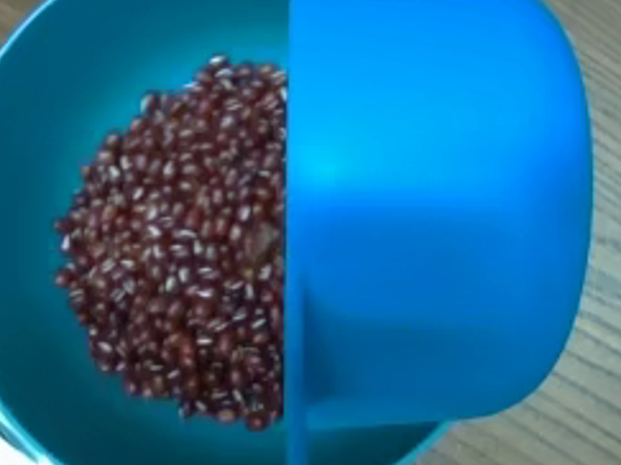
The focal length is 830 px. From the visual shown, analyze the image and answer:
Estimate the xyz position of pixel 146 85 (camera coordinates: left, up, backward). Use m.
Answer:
(0.056, 0.050, -0.293)

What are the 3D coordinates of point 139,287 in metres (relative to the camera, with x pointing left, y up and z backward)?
(0.057, -0.019, -0.277)

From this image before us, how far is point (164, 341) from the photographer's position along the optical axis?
0.274 m

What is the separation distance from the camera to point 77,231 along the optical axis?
0.284 meters

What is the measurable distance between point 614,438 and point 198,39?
21.3cm

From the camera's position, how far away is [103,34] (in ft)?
0.876

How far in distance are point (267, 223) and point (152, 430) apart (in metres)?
0.078

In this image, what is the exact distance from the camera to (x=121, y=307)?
0.909 feet

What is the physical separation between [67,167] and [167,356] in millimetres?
73

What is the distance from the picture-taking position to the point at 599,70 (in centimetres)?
32.8

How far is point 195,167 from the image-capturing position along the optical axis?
0.929 feet

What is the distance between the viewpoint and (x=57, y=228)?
0.283 m

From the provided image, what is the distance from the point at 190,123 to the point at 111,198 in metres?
0.037

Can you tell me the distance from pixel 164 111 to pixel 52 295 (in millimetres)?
74

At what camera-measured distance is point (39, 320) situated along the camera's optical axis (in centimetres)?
26.6

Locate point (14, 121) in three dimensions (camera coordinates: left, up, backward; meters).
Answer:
(0.091, 0.034, -0.259)

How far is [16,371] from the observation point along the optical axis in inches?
9.70
